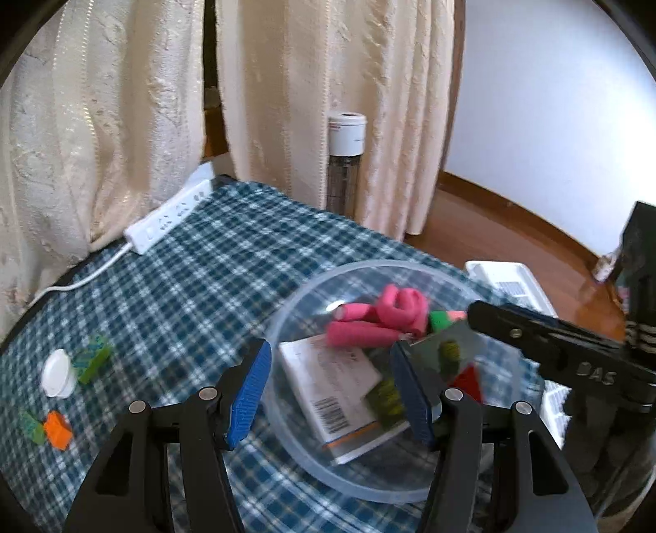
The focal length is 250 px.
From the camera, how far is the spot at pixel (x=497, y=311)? 4.7 in from the camera.
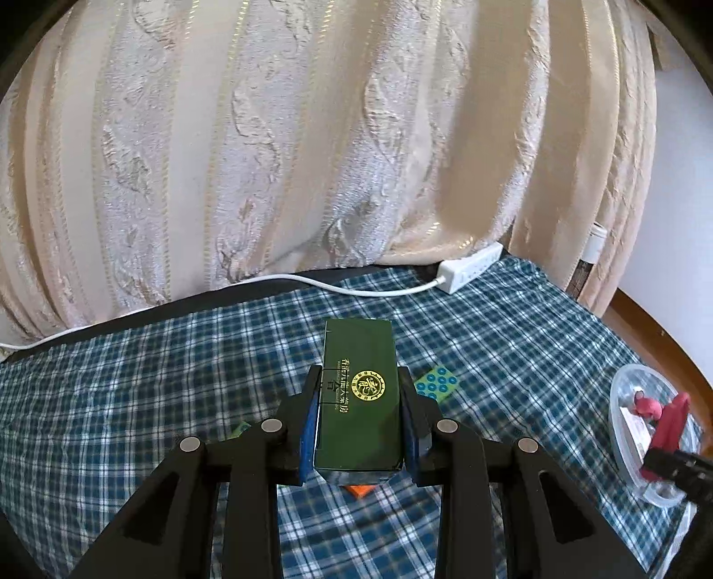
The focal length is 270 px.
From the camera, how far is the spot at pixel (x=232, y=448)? 2.7 in from the camera.
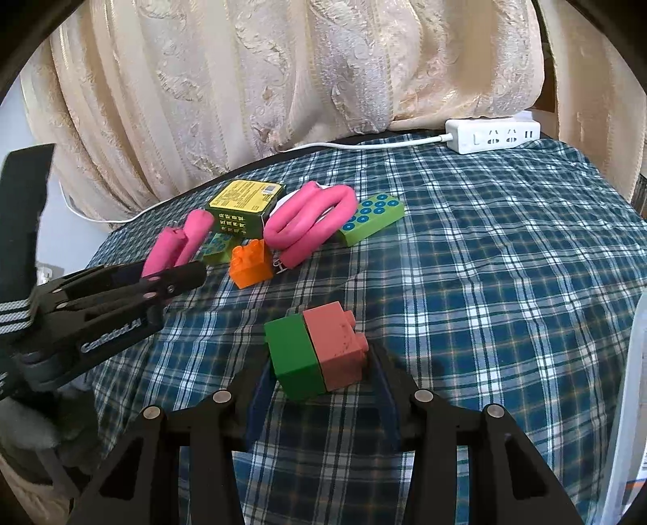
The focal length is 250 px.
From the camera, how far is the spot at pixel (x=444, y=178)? 8.9 in from the camera.
